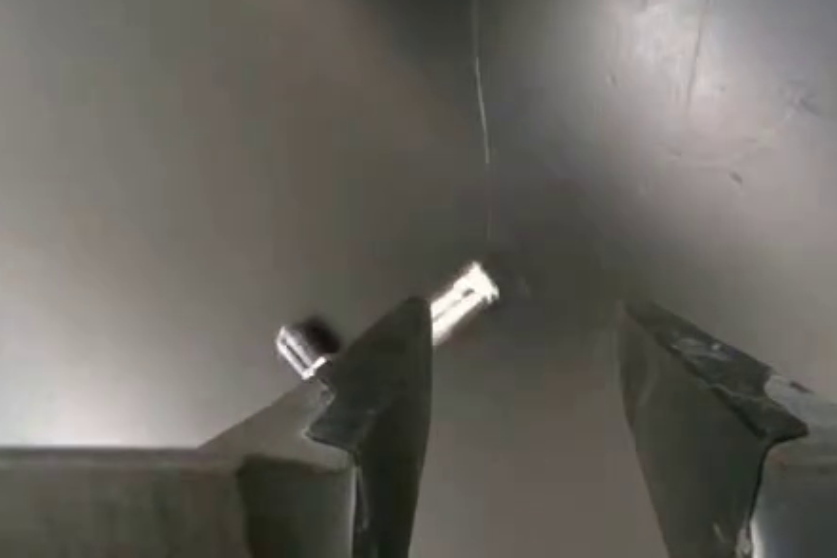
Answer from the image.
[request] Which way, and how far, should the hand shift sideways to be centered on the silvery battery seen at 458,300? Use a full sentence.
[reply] Relative to the jaws, the side-to-side position of the silvery battery seen at 458,300 is 11 mm to the left.
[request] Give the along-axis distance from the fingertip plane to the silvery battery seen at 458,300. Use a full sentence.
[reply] The approach depth from the fingertips to the silvery battery seen at 458,300 is about 46 mm.
